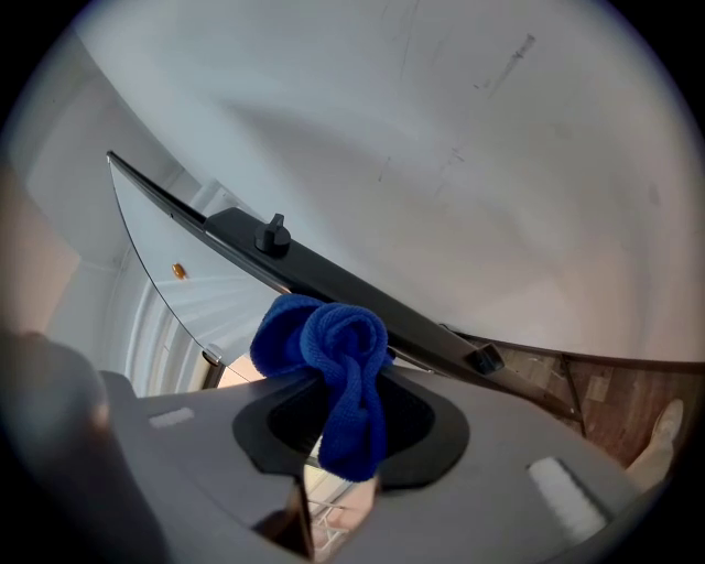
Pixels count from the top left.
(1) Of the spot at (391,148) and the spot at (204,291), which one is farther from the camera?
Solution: The more distant is the spot at (204,291).
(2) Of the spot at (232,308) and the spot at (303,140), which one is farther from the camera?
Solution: The more distant is the spot at (232,308).
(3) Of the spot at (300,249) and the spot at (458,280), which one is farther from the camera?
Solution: The more distant is the spot at (458,280).
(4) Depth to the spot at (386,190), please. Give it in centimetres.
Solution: About 31.8 centimeters.
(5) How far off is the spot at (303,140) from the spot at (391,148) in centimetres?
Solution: About 19.9 centimeters, straight-line.
